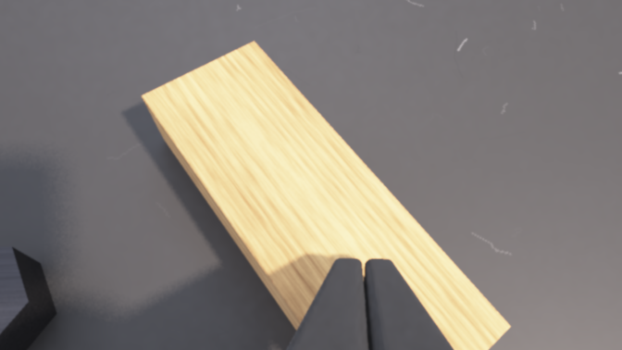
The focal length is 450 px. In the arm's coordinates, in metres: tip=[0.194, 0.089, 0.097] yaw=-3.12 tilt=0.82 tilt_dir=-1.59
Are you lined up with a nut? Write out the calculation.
Nut: pixel (14, 306)
Going straight down, the gripper lands at: (359, 284)
Offset right in the picture ~ -0.094 m
Offset up in the picture ~ -0.006 m
Picture right, in the arm's axes = (cos(yaw), sin(yaw)) = (cos(-3.12), sin(-3.12)) = (-1.000, -0.022)
Picture up, in the arm's axes = (-sin(yaw), cos(yaw)) = (0.022, -1.000)
Move = offset right * picture right + offset up * picture up = -0.094 * (-1.000, -0.022) + (-0.006) * (0.022, -1.000) = (0.094, 0.008) m
Target = tip + move = (0.194, 0.089) + (0.094, 0.008) = (0.288, 0.097) m
Distance to move = sqrt(0.094**2 + 0.008**2) = 0.094 m
Lined up (within 0.02 m)? 0.094 >= 0.02, so no
